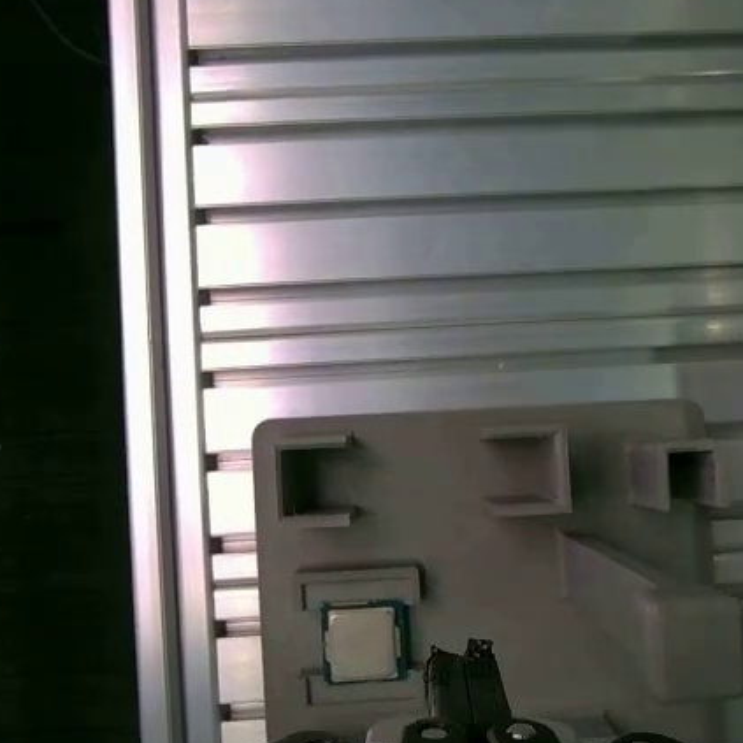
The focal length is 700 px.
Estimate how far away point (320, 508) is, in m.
0.329
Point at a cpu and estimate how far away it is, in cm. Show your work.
Pixel: (362, 643)
Opposite edges: (322, 644), (409, 640)
Size in pixels = √((409 − 322)² + (644 − 640)²) = 87 px
Actual size ≈ 4.0 cm
Depth = focal length × actual size ÷ size in pixels = 700 × 4.0 ÷ 87 = 32.2 cm
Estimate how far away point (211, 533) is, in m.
0.334
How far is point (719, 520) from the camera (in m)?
0.344
